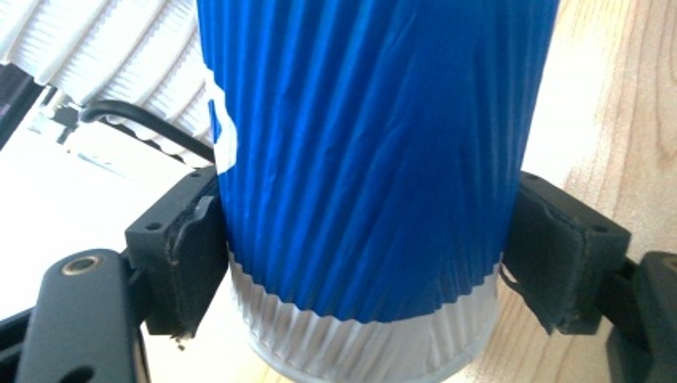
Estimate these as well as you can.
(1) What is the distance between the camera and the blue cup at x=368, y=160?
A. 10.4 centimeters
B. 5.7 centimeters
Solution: B
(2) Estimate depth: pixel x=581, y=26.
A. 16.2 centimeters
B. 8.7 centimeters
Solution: A
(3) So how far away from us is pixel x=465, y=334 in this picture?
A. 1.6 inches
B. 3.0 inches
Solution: B
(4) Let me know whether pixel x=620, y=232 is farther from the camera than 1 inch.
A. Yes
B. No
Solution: A
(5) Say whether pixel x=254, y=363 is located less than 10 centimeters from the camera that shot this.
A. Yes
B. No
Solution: B
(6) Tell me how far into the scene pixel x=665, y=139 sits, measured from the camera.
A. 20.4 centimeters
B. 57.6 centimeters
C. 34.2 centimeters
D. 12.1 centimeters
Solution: D
